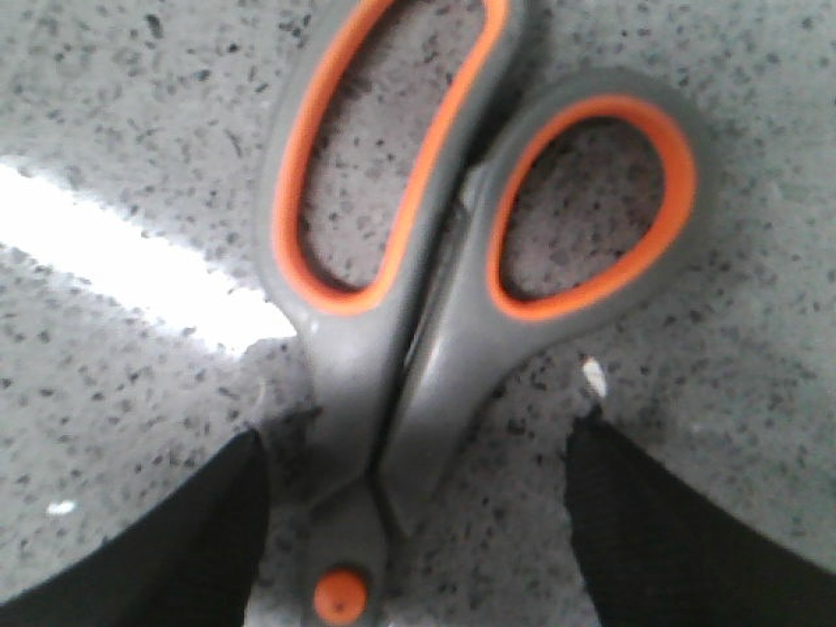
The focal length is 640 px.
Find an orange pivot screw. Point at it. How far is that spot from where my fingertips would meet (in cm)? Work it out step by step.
Where the fingertips would meet: pixel (426, 473), depth ≈ 11.7 cm
Orange pivot screw: pixel (337, 594), depth ≈ 12.3 cm
Ahead = object depth − fingertip depth = 12.3 − 11.7 = 0.6 cm
Right of the fingertips ≈ -1.7 cm
Down from the fingertips ≈ 2.4 cm
Total distance = √(ahead² + right² + down²) = √(0.6² + (-1.7)² + 2.4²) = 3.0 cm
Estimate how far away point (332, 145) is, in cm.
12.1
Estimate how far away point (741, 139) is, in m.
0.125
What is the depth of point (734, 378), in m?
0.130
